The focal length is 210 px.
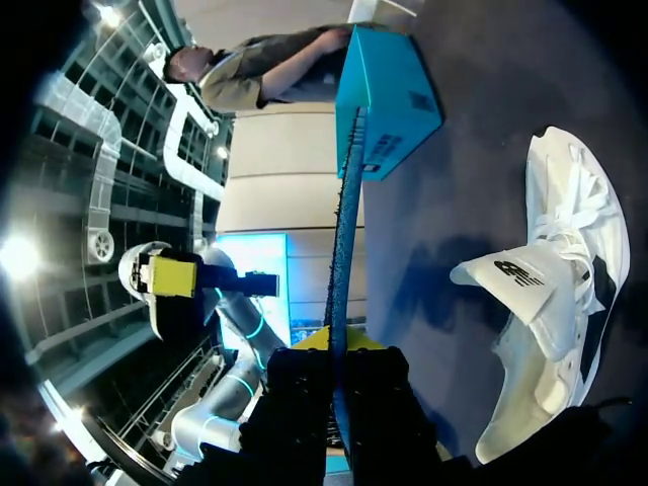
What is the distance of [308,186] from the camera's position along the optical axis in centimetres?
205.9

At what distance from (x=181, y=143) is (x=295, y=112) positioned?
3.99 meters

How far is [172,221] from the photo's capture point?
13.632 ft

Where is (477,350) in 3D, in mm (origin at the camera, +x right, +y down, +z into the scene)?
(213, 156, 248)

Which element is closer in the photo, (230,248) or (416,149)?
(416,149)

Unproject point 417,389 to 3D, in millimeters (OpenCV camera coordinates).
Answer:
(194, 343, 414)

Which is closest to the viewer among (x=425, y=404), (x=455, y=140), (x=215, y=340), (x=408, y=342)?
(x=455, y=140)

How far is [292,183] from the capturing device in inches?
80.61

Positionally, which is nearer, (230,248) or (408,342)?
(408,342)

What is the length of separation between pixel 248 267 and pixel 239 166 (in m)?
1.13

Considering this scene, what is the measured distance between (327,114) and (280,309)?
2149 millimetres

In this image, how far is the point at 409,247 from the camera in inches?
19.43

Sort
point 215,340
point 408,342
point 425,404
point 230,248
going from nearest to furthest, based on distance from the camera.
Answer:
point 425,404
point 408,342
point 230,248
point 215,340

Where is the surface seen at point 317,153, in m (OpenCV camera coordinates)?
(-0.225, -1.026, 2.122)

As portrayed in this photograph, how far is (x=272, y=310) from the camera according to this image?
5.604ft

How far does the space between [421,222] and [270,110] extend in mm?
2424

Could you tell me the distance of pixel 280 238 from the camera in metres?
1.76

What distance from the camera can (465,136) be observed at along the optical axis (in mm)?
258

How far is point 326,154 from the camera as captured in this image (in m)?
2.13

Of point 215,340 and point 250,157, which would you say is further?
point 215,340

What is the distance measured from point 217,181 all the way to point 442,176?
253.10 inches

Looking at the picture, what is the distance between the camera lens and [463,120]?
252 mm

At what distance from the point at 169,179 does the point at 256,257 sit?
4.10 m
